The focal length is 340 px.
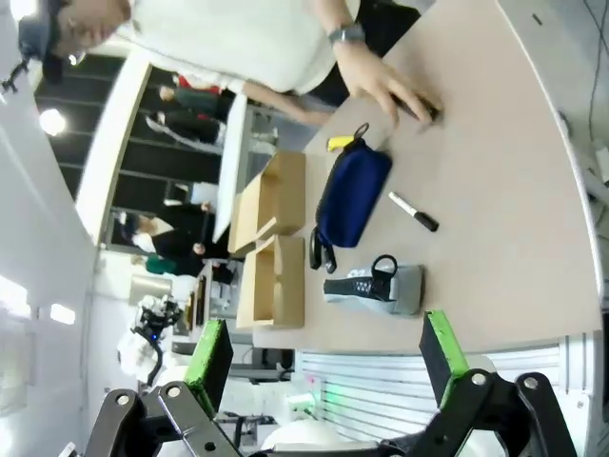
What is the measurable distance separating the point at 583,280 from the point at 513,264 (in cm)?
9.7

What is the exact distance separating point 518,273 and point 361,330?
12.99 inches

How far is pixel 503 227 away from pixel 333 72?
2.147 ft

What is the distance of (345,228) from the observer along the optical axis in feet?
2.200

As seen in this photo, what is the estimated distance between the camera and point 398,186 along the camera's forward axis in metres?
0.580

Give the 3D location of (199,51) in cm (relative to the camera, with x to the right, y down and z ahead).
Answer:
(-26.7, -46.5, 76.7)

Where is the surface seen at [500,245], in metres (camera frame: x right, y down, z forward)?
(0.243, 0.012, 0.383)

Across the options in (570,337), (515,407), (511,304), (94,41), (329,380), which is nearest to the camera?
(515,407)

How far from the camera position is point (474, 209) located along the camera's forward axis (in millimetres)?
428

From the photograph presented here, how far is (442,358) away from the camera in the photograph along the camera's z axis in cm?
10.5

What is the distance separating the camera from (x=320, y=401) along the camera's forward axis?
0.959 m

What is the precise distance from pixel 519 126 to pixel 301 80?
0.636m

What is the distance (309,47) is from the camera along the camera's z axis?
2.522ft

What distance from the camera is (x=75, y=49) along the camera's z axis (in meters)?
0.619

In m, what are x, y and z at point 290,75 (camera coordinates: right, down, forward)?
(-0.037, -0.419, 0.846)

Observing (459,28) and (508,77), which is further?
(459,28)

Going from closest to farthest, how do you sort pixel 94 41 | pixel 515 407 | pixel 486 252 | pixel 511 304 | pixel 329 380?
pixel 515 407
pixel 511 304
pixel 486 252
pixel 94 41
pixel 329 380

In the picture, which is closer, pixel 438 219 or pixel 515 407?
pixel 515 407

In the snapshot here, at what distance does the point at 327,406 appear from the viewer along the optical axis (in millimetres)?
921

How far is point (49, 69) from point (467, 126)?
916 millimetres

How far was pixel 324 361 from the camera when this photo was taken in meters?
0.976

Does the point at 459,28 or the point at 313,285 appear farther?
the point at 313,285

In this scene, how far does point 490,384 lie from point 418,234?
18.04 inches
